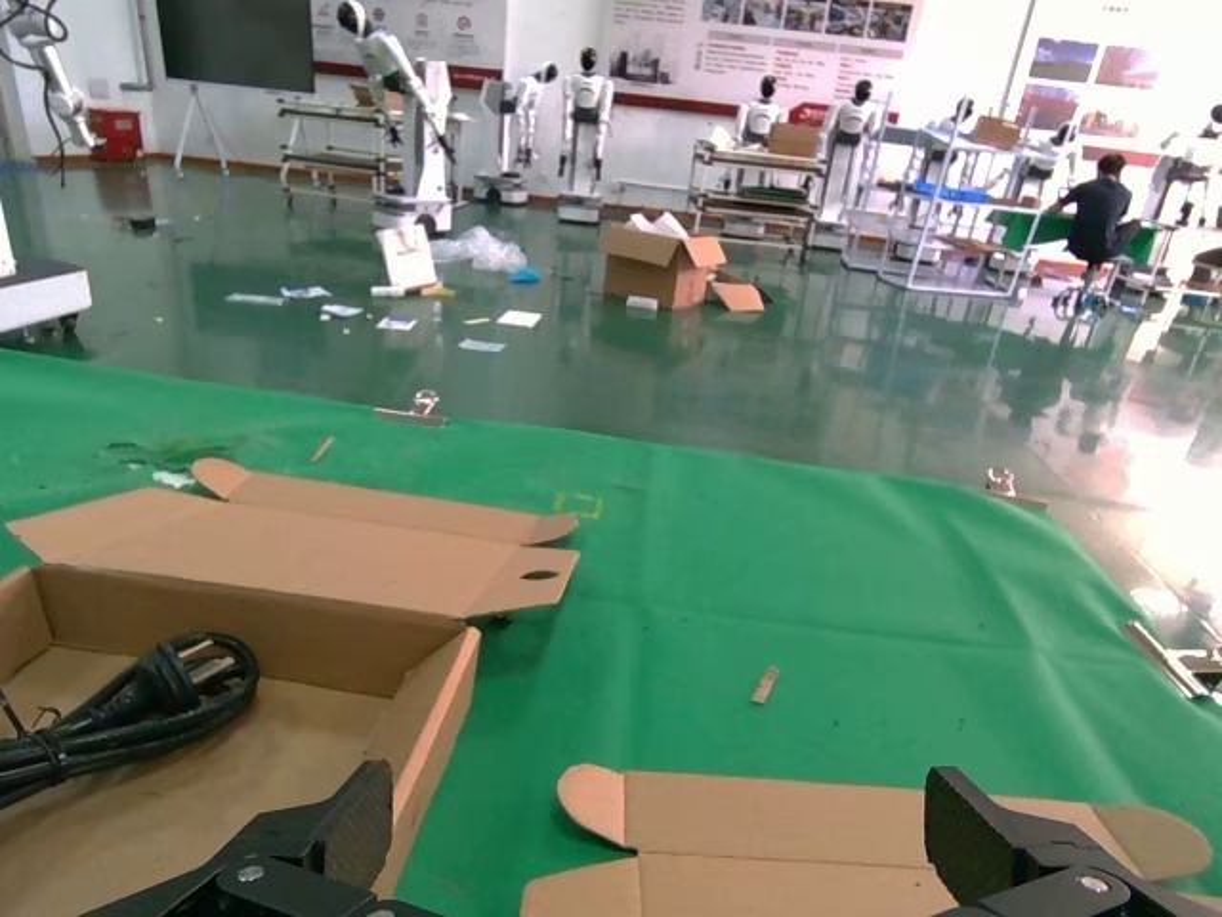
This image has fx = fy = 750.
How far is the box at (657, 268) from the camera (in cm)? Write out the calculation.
Physical size: about 55.9 cm
Edge pixels: (607, 262), (707, 275)
Size in the image = sqrt((707 - 607)^2 + (275 - 262)^2) = 101 px
Depth = focal length * physical size / size in the image = 750 * 55.9 / 101 = 415.1 cm
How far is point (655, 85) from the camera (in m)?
5.349
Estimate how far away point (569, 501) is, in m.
0.622
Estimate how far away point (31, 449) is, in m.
0.609
